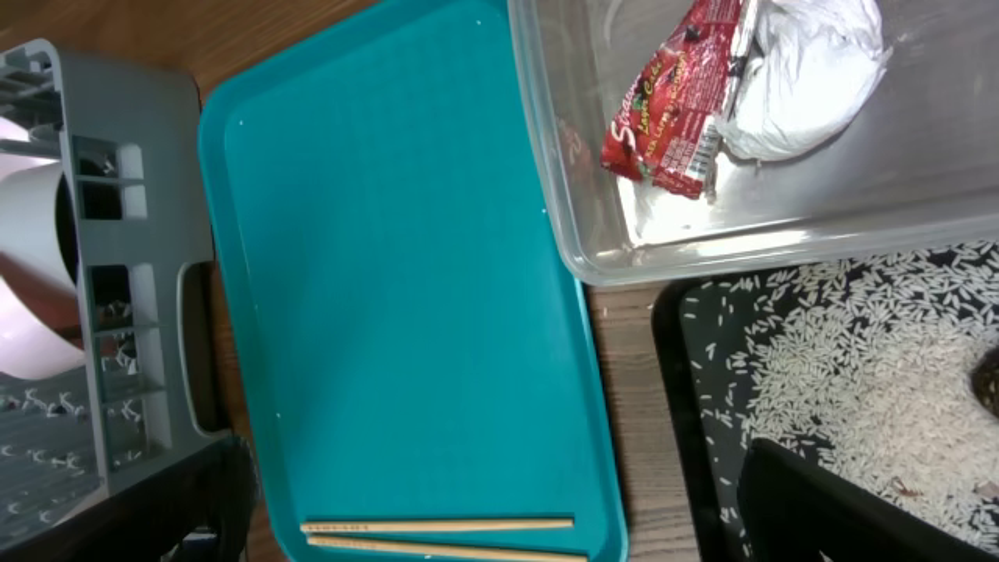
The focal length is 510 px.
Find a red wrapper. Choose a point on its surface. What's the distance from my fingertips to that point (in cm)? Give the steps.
Where the fingertips would meet: at (494, 464), depth ≈ 9.5 cm
Red wrapper: at (661, 141), depth ≈ 27.1 cm
Forward = object depth - fingertip depth = 27.1 - 9.5 = 17.6 cm
Right of the fingertips ≈ 8.9 cm
Down from the fingertips ≈ -10.9 cm
Total distance = √(forward² + right² + down²) = √(17.6² + 8.9² + (-10.9)²) = 22.5 cm
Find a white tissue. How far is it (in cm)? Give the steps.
Location: (814, 78)
Opposite edges: (754, 60), (866, 101)
Apparent size = √((866 - 754)² + (101 - 60)²) = 119 px
Real size ≈ 5.1 cm
Distance from the camera = focal length × real size / apparent size = 510 × 5.1 / 119 = 21.9 cm
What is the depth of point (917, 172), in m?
0.244
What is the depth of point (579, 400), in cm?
32.4
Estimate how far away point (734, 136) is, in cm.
24.9
